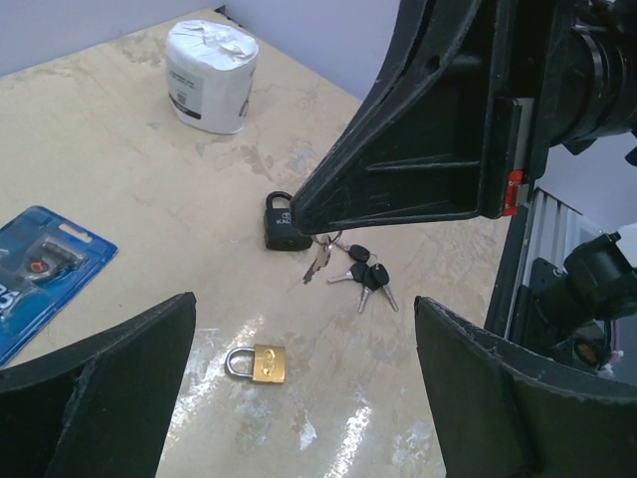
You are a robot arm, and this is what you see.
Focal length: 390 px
Which horizontal side of the key located at (356, 271) does the robot's hand occupy in the photo?
[1] left
[2] right

[1] left

Determine which of the brass padlock located at (269, 365) and the black padlock located at (282, 236) is farther from the gripper's fingertips and name it.
[1] the black padlock
[2] the brass padlock

[1] the black padlock

Should the key located at (356, 271) go down or up in the frame in order to reach the brass padlock located at (269, 365)?
[1] down
[2] up

[1] down

